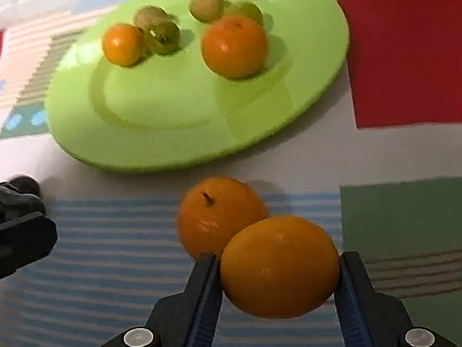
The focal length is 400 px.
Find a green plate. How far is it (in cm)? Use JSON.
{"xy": [163, 113], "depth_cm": 24.0}
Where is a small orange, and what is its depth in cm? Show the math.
Location: (234, 44)
Edges: (201, 46), (267, 46)
Apparent size = 267 − 201 = 66 px
True size ≈ 4.1 cm
Depth = focal length × true size / apparent size = 400 × 4.1 / 66 = 24.8 cm
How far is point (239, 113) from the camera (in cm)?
21.9
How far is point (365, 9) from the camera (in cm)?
28.9
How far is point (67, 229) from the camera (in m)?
0.199
